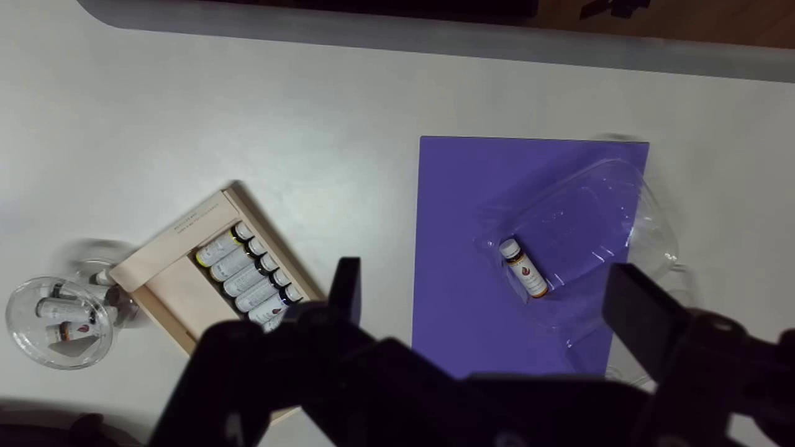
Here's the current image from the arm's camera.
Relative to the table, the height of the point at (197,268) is one inch.
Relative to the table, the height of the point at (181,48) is zero inches.
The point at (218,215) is one inch above the table.
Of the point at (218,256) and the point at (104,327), the point at (104,327) is higher.
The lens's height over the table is twenty-one inches.
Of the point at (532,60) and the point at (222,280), the point at (532,60) is lower.
